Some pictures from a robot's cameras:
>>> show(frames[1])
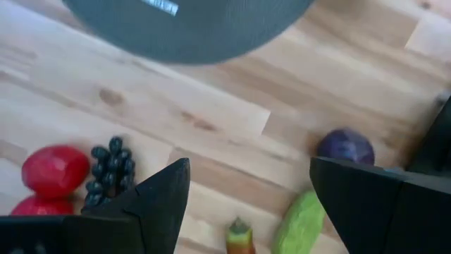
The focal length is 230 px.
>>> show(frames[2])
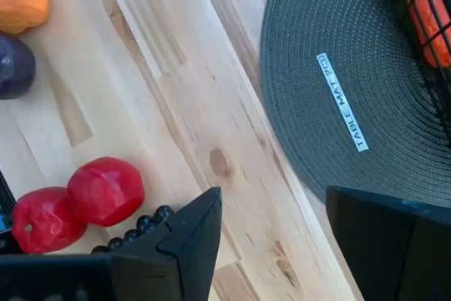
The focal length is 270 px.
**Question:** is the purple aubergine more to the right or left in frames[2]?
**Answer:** left

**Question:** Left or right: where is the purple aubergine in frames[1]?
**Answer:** right

